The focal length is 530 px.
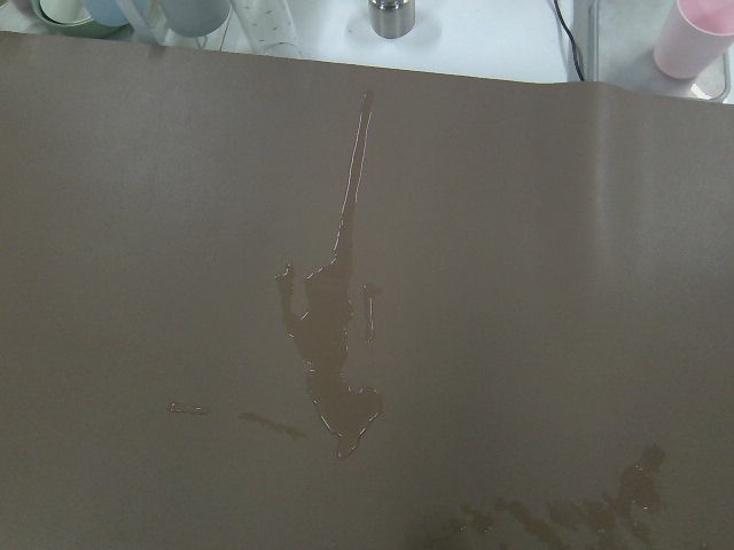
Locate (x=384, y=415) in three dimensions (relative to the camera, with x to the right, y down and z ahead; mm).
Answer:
(14, 115, 448)

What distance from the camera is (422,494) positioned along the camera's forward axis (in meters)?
0.428

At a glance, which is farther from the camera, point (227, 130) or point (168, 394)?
point (227, 130)

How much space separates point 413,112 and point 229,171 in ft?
0.621

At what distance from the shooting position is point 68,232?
0.527 m

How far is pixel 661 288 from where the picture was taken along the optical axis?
453mm

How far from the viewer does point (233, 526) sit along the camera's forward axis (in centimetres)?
43.6

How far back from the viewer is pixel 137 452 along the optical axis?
1.513ft

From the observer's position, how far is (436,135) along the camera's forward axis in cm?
51.4

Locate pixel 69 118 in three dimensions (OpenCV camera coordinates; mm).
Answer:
(-316, -169, 563)

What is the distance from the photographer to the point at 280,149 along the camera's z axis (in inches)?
20.76

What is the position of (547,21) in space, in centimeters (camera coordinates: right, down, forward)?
(22.1, -31.5, 65.3)

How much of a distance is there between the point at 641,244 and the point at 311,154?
0.313m

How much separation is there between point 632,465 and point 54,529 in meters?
0.480

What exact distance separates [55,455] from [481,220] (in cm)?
43.2

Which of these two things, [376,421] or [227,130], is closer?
[376,421]

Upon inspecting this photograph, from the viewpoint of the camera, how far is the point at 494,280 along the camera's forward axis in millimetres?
470

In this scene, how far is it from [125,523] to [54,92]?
17.63 inches

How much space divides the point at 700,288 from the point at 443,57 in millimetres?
393

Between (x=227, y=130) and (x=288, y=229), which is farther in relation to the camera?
(x=227, y=130)

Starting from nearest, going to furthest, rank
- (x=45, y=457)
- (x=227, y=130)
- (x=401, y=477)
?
(x=401, y=477)
(x=45, y=457)
(x=227, y=130)

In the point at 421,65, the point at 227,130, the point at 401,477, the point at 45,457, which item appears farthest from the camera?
the point at 421,65

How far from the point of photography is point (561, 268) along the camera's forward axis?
0.466 metres
